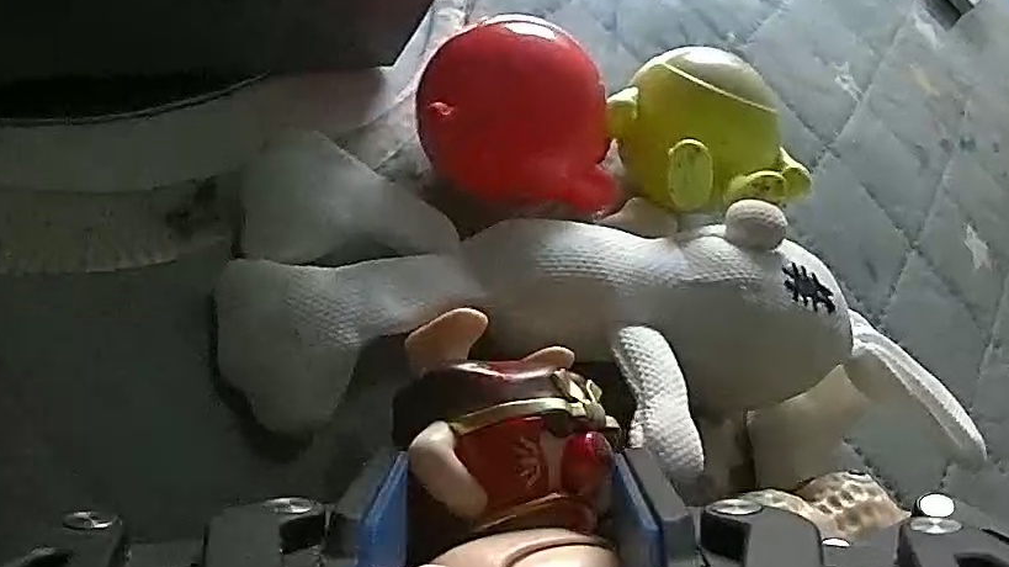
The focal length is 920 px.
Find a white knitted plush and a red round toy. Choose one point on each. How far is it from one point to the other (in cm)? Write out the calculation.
White knitted plush: pixel (630, 280), depth ≈ 21.1 cm
Red round toy: pixel (513, 110), depth ≈ 22.3 cm
Difference in the image plane ≈ 4.9 cm
Depth difference = 22.3 - 21.1 = 1.2 cm
Distance = √(difference in the image plane² + depth difference²) = √(4.9² + 1.2²) = 5.0 cm
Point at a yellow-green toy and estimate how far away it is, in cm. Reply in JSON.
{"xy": [696, 133], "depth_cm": 24.8}
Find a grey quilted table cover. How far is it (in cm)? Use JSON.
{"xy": [936, 170], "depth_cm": 39.4}
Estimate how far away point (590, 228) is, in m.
0.219
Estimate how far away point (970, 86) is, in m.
0.470
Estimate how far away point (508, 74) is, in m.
0.222
